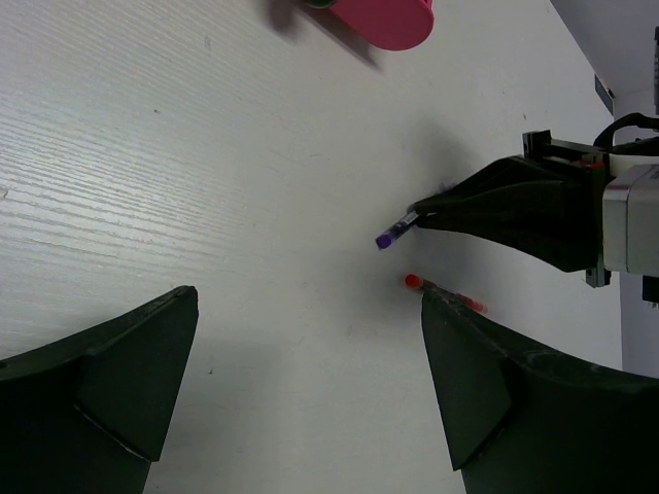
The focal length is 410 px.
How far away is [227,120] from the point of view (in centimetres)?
22.2

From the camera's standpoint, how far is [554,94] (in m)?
0.558

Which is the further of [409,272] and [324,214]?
[409,272]

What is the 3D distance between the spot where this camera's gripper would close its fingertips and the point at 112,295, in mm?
93

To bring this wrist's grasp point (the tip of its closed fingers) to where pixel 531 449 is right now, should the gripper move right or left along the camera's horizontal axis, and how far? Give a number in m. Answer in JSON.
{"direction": "right", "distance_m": 0.043}

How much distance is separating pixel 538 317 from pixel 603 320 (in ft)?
0.830

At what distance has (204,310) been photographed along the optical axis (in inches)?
8.11

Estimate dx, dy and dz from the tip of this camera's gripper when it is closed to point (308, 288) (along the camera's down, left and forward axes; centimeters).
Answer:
(0.7, 0.3, 10.1)

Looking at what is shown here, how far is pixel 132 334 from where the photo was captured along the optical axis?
3.94 inches

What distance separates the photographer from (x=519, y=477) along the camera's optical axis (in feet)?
0.253

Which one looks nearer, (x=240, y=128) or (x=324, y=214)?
(x=240, y=128)

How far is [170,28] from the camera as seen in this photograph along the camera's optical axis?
0.205m

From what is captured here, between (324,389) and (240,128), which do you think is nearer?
(240,128)

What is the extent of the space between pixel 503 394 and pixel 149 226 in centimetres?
16.7

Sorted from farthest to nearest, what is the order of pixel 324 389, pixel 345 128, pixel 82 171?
pixel 345 128
pixel 324 389
pixel 82 171

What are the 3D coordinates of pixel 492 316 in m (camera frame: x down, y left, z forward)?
(0.065, -0.168, 0.396)

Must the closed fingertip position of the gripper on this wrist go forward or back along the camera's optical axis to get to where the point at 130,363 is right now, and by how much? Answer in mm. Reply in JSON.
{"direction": "back", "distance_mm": 50}

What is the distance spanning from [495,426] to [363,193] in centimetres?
21.8

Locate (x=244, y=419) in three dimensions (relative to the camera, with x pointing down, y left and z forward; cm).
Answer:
(9.0, 4.1, 21.6)

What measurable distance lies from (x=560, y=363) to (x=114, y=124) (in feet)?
0.639

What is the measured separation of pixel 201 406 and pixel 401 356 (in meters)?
0.157

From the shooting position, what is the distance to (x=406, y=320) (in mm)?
309

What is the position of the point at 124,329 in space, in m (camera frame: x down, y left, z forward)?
(0.020, 0.049, 0.099)

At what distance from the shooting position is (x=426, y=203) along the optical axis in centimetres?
31.2

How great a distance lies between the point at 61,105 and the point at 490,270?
37.0cm

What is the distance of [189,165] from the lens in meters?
0.207

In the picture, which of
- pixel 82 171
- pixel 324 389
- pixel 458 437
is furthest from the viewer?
pixel 324 389
